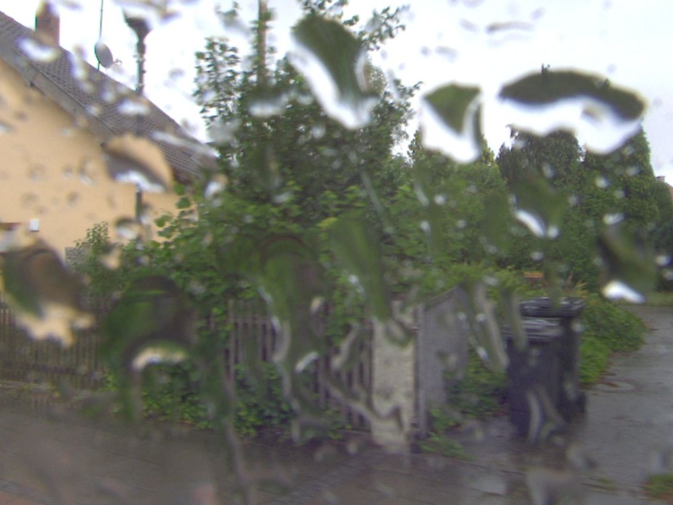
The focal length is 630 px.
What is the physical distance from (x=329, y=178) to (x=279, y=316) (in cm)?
131

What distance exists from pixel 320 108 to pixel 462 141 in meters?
25.0

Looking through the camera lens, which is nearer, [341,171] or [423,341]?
[423,341]

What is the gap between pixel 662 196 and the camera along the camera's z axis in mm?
32683

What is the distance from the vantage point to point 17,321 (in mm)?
7533

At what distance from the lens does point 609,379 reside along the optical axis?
285 inches

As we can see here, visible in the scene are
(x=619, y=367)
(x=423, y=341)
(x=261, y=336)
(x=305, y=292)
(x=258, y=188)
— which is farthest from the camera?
(x=619, y=367)

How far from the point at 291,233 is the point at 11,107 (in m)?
11.8

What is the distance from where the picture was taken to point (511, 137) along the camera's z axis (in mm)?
39129

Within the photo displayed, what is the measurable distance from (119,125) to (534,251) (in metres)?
11.8

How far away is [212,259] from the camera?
19.8ft

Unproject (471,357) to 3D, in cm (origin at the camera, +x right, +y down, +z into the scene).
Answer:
(152, 113, 696)

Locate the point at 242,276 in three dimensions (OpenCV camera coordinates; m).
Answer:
(-0.93, 0.23, 6.25)

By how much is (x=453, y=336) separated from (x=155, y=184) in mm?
11597

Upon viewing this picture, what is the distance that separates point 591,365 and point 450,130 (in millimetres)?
24498

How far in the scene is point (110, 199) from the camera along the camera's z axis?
1442 cm

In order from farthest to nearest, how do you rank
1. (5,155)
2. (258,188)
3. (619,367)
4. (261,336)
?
1. (5,155)
2. (619,367)
3. (258,188)
4. (261,336)

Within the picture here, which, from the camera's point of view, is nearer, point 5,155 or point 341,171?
point 341,171

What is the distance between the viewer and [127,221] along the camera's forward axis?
14531mm

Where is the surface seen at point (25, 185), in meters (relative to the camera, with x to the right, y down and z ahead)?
(-7.07, -1.46, 14.83)

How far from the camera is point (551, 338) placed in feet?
16.2

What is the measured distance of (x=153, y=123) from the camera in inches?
819

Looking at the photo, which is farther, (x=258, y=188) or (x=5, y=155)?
(x=5, y=155)
